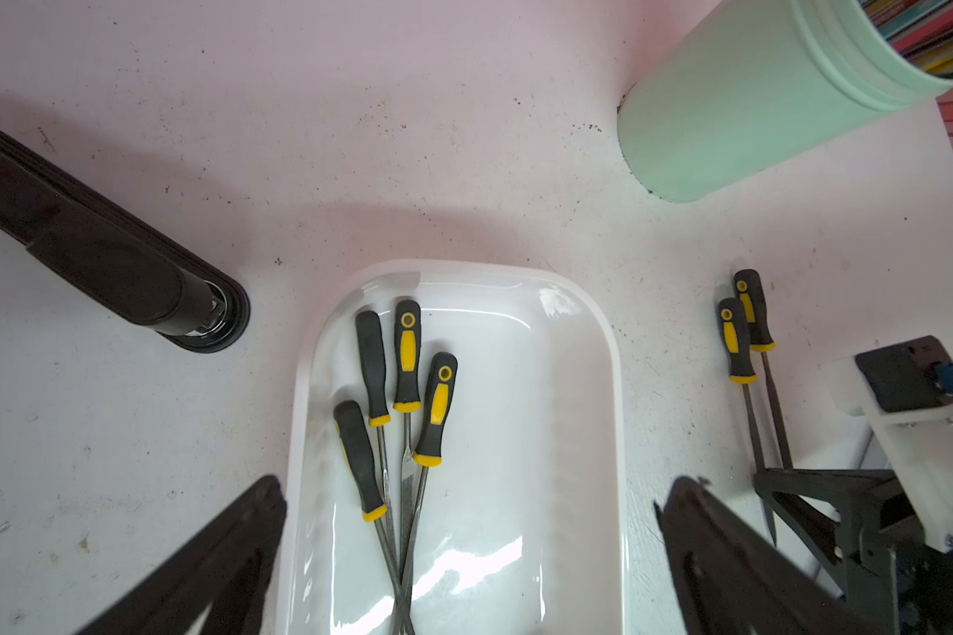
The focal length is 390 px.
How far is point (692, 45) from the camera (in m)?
0.249
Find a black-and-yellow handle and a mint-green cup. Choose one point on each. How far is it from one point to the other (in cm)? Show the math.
Black-and-yellow handle: at (444, 364), depth: about 24.2 cm
Mint-green cup: at (785, 70), depth: about 20.0 cm
Difference across the image: about 23.0 cm
Depth difference = 24.2 - 20.0 = 4.2 cm
Distance = sqrt(difference across the image^2 + depth difference^2) = sqrt(23.0^2 + 4.2^2) = 23.4 cm
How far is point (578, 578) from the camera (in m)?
0.235
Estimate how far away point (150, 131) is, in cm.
23.1
